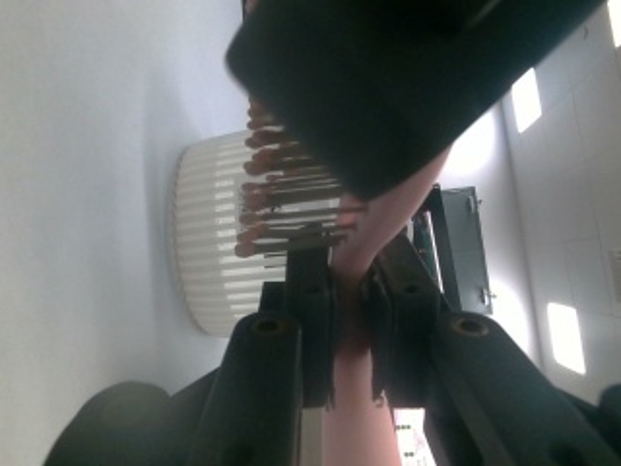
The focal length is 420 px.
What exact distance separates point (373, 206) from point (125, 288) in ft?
0.554

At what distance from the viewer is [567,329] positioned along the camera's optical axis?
10.128ft

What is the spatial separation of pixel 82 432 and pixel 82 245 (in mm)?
146

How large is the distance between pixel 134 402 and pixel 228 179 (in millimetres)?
211

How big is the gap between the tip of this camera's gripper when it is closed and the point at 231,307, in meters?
0.164

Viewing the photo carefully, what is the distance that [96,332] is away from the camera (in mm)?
181

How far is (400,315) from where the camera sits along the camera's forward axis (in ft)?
0.244

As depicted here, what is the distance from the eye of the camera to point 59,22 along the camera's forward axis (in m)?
0.182

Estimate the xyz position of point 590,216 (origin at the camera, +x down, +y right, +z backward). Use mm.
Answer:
(-106, 1801, -2703)

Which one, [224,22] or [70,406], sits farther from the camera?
[224,22]

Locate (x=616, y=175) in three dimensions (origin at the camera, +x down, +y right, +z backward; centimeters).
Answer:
(-33.2, 176.8, -243.3)

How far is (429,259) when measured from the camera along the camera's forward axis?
1.824 m

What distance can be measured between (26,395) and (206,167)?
163 mm

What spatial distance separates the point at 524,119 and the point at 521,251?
111.7cm

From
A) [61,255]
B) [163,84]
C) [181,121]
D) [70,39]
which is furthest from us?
[181,121]

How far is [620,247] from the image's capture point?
2.457m

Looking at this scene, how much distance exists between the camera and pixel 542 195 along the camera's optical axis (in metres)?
3.299

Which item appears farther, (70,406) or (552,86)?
(552,86)

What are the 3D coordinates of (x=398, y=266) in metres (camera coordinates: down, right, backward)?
(0.007, 0.017, -0.083)

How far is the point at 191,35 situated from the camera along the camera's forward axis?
1.107 ft

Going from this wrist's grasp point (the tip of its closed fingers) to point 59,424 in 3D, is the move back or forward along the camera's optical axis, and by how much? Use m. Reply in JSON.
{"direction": "forward", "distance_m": 0.042}

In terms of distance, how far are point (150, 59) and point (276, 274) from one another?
6.16 inches

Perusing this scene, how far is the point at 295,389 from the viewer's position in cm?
5.6

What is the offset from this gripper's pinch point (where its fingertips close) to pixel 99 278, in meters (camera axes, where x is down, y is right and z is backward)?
(0.012, -0.103, -0.076)

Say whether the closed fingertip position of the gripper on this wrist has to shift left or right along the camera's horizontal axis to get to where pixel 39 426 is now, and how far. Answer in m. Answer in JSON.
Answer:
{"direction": "left", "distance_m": 0.103}

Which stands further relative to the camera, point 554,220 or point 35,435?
point 554,220

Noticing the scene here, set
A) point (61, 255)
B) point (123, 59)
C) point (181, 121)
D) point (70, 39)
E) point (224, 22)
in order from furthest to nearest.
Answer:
1. point (224, 22)
2. point (181, 121)
3. point (123, 59)
4. point (70, 39)
5. point (61, 255)
